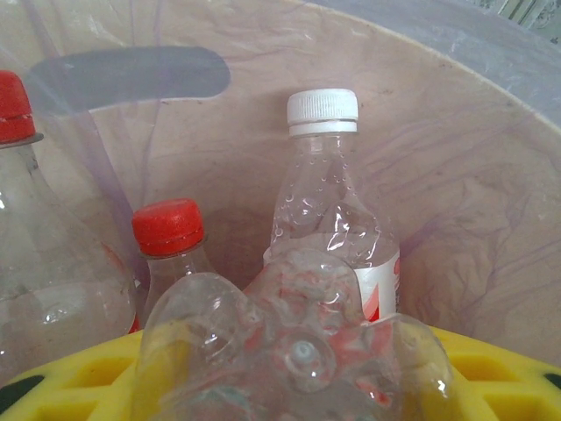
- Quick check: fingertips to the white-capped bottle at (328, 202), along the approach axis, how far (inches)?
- Approximately 2.8 inches.
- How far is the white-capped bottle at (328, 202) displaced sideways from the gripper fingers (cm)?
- 1.7 centimetres to the right.
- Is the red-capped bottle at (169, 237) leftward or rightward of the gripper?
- Left.
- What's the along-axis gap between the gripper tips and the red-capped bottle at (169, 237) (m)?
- Approximately 0.062 metres.
